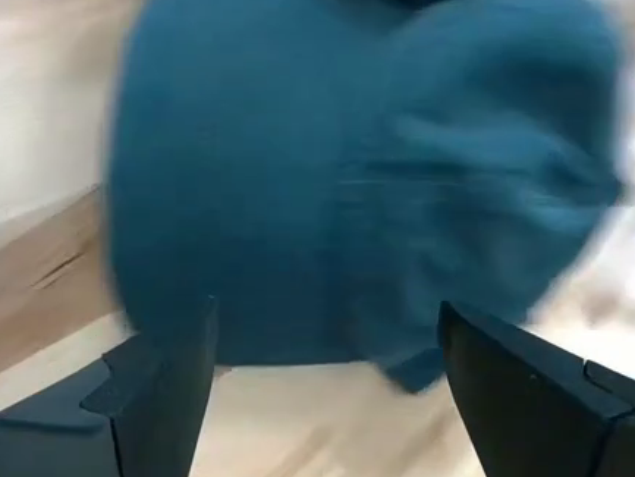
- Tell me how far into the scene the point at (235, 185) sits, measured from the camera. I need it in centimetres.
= 14.3
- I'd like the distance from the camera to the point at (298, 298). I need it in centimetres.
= 16.9
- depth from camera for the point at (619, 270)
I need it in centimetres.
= 38.6
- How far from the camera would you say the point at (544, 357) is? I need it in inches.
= 3.1
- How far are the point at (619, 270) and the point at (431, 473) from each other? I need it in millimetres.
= 242
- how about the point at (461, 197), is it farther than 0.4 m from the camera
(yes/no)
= no
